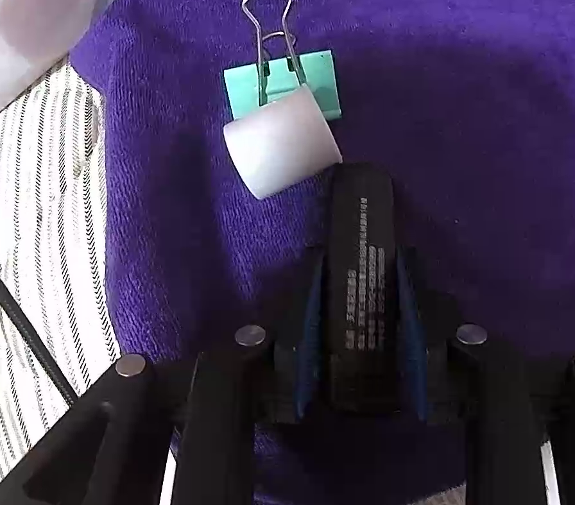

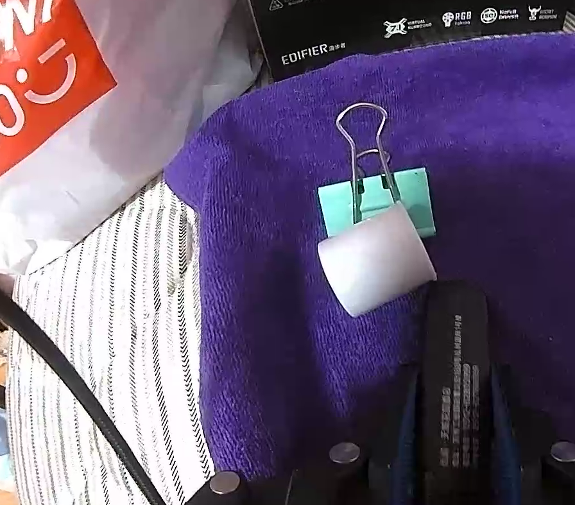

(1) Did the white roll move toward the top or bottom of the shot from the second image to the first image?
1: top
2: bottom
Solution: 1: top
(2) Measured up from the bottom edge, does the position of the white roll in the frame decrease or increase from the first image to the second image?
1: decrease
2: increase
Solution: 1: decrease
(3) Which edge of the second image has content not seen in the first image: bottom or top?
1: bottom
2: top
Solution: 2: top
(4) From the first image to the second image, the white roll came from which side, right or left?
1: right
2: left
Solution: 2: left
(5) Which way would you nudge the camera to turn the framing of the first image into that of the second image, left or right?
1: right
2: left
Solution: 2: left
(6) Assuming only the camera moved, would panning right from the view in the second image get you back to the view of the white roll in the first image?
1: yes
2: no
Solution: 1: yes
